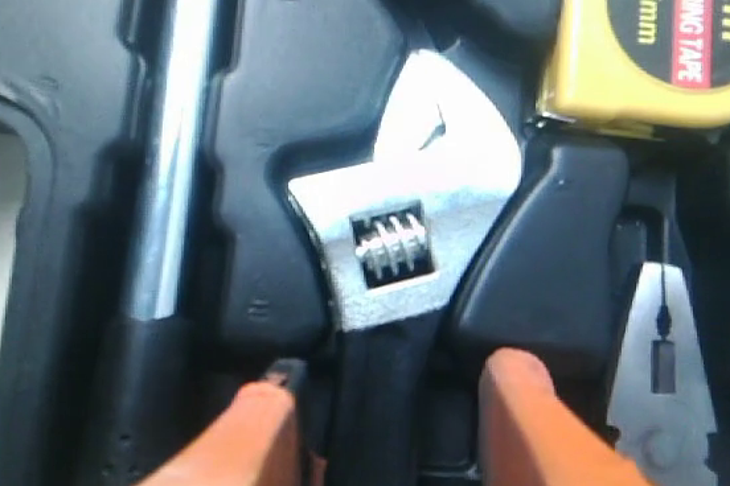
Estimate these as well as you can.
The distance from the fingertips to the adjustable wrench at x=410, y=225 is 4 cm.
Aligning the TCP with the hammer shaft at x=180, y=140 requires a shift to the left.
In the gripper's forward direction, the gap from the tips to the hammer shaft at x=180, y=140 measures 3 cm.
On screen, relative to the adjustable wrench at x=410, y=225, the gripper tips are lower.
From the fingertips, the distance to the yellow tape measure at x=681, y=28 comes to 11 cm.
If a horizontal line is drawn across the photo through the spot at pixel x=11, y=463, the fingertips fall above it.
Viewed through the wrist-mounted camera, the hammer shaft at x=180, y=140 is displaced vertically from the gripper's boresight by 4 cm up.
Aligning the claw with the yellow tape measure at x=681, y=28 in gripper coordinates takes 6 cm right and 6 cm up.
